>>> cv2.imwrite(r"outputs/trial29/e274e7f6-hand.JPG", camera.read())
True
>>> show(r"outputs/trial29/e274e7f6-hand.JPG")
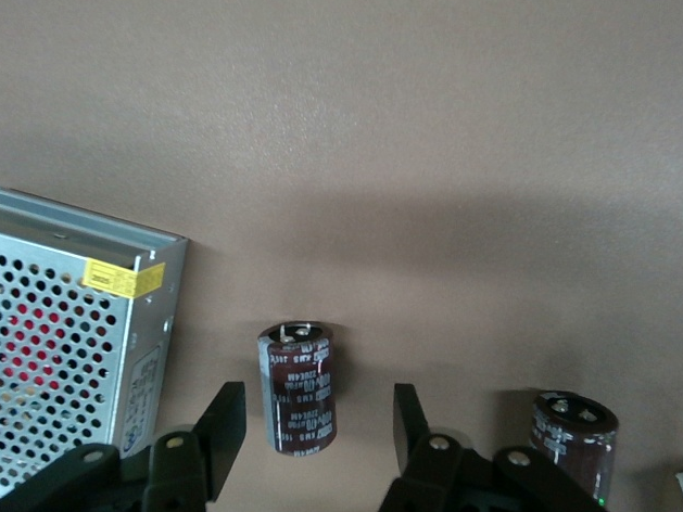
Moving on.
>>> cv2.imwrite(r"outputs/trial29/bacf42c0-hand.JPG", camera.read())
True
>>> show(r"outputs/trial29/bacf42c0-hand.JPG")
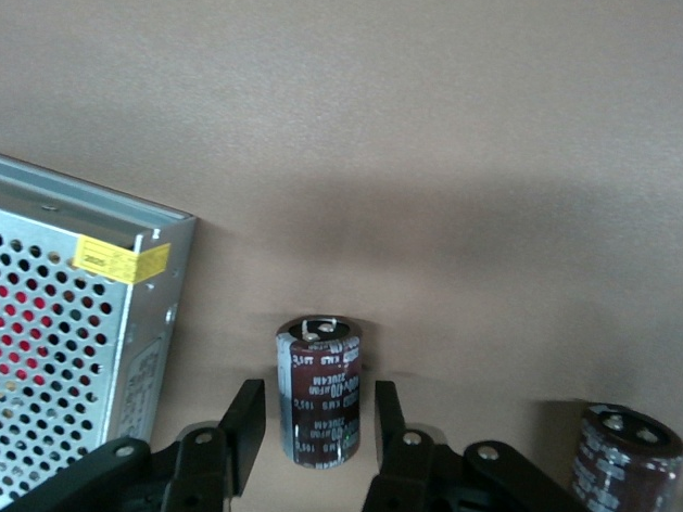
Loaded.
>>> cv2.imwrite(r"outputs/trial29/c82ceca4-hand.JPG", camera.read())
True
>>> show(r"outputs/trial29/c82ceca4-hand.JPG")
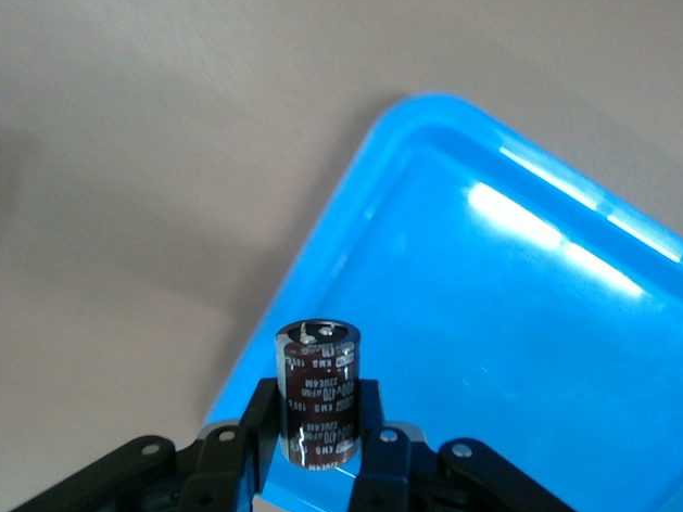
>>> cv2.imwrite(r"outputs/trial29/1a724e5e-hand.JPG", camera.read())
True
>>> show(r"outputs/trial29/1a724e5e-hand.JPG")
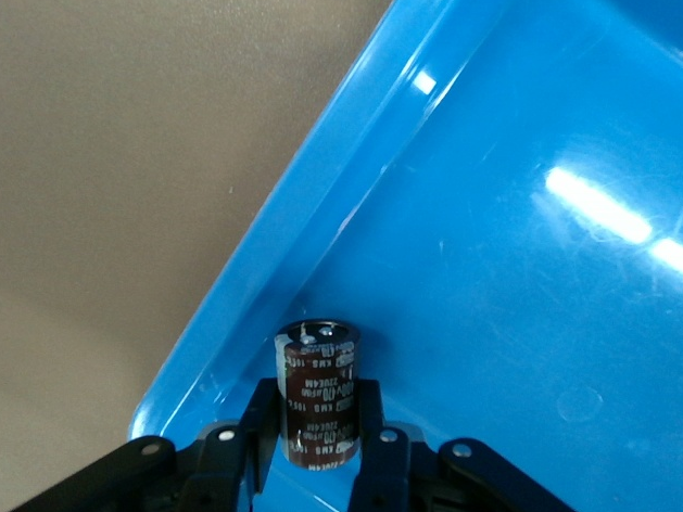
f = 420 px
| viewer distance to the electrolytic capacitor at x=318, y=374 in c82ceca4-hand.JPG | 137 mm |
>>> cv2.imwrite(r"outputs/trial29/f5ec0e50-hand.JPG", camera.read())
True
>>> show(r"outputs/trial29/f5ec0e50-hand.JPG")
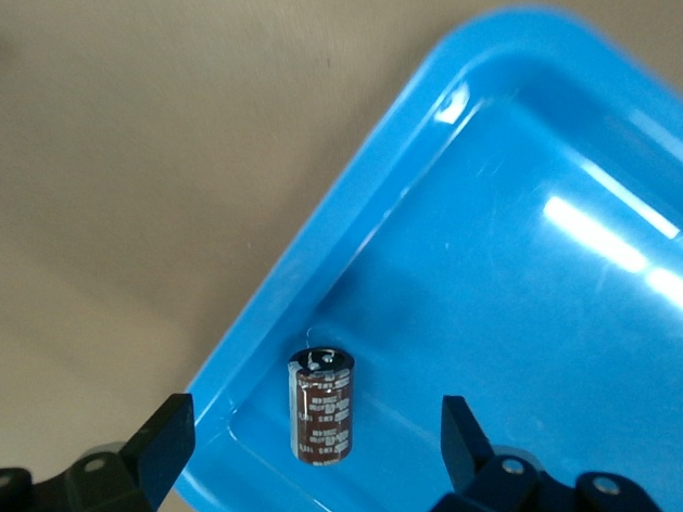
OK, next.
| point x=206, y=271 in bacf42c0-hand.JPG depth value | 162 mm |
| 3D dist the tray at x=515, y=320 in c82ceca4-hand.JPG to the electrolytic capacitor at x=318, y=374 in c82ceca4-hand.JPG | 170 mm |
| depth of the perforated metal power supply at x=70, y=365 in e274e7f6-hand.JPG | 156 mm |
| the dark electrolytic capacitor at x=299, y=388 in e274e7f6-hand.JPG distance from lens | 156 mm |
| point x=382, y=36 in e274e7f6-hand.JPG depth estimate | 159 mm |
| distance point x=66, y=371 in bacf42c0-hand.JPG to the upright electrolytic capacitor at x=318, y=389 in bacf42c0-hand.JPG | 83 mm |
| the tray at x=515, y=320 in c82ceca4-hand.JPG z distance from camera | 261 mm |
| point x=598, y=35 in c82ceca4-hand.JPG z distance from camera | 228 mm |
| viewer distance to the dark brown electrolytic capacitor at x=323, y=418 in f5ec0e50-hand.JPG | 182 mm |
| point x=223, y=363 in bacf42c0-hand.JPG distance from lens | 170 mm |
